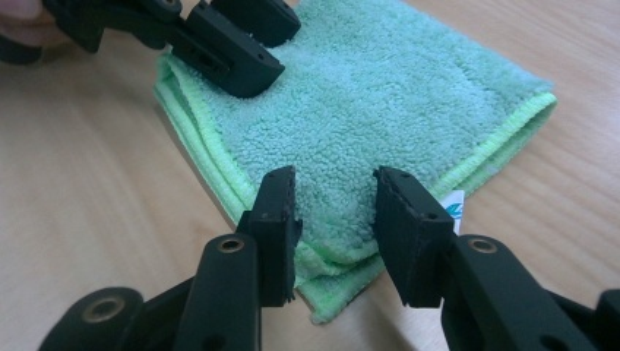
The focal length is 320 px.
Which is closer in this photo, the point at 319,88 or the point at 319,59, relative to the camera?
the point at 319,88

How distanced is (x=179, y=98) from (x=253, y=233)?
10.0 cm

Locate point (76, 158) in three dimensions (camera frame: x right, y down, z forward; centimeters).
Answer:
(-10.3, -0.8, 14.0)

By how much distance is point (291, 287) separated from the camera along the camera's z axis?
0.077 meters

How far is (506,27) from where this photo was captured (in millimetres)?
179

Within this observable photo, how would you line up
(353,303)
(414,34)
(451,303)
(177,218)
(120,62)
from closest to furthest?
1. (451,303)
2. (353,303)
3. (177,218)
4. (414,34)
5. (120,62)

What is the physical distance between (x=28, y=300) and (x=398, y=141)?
13.6cm

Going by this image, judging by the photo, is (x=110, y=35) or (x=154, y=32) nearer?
(x=154, y=32)

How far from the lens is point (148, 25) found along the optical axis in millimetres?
115

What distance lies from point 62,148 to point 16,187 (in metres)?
0.023

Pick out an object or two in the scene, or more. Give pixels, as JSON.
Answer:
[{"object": "small white label", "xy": [452, 205]}]

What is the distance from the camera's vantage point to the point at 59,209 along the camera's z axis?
0.412 ft

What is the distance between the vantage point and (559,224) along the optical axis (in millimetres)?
113

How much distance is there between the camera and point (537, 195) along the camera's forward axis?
120 mm

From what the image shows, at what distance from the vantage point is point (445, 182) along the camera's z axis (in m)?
0.097

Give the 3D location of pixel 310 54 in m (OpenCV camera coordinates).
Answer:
(0.001, -0.059, 0.154)

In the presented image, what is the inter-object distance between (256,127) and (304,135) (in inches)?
1.09

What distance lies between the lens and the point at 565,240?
10.9 cm
